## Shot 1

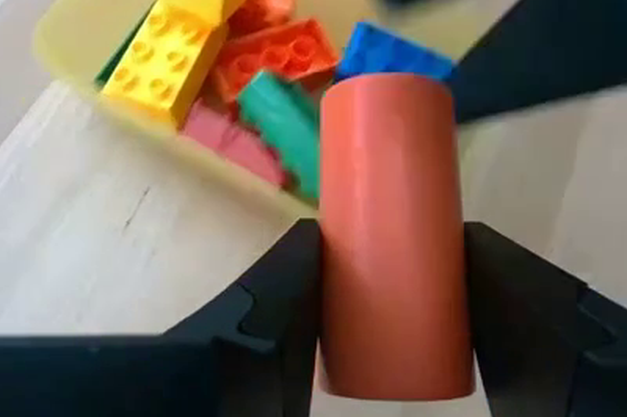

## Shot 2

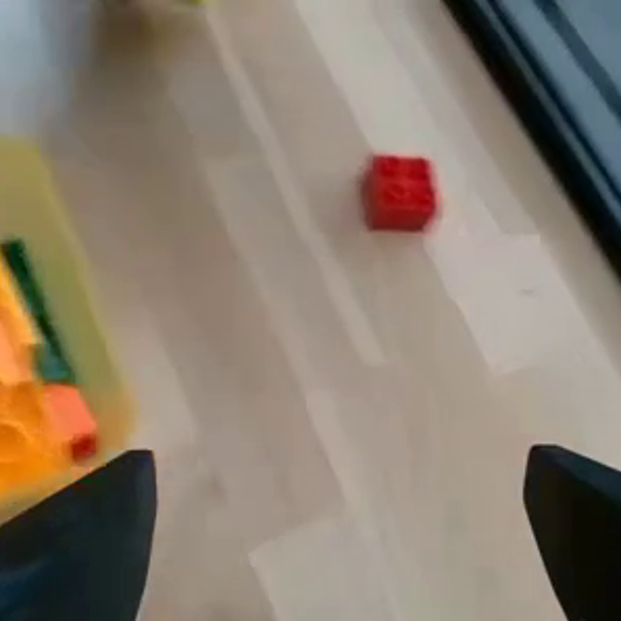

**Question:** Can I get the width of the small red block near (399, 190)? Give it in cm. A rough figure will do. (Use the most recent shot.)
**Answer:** 4 centimeters

